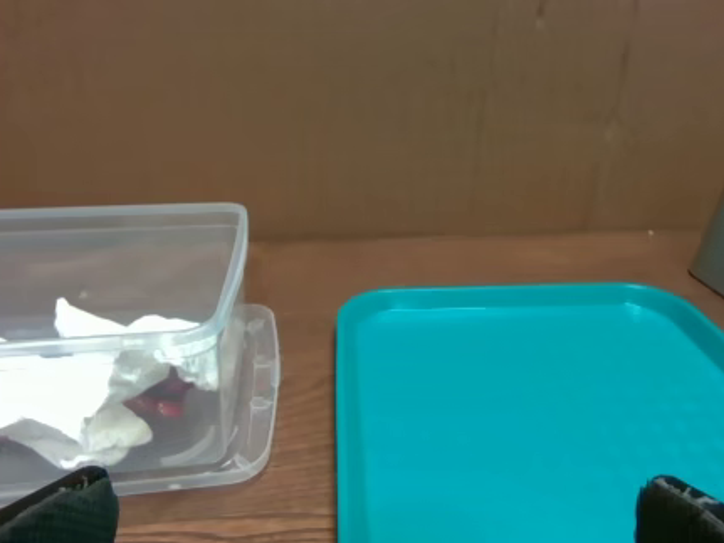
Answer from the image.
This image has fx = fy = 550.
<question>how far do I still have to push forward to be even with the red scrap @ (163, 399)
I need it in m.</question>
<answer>about 0.164 m</answer>
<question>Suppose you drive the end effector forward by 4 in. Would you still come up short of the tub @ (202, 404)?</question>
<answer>yes</answer>
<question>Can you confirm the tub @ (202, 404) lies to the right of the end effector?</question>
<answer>no</answer>
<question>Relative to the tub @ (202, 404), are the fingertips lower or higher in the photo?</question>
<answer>lower</answer>
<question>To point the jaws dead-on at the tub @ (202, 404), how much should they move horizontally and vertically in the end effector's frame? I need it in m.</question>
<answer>left 0.095 m, down 0.105 m</answer>
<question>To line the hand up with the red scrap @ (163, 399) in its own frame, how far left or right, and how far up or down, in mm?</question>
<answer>left 113 mm, down 98 mm</answer>
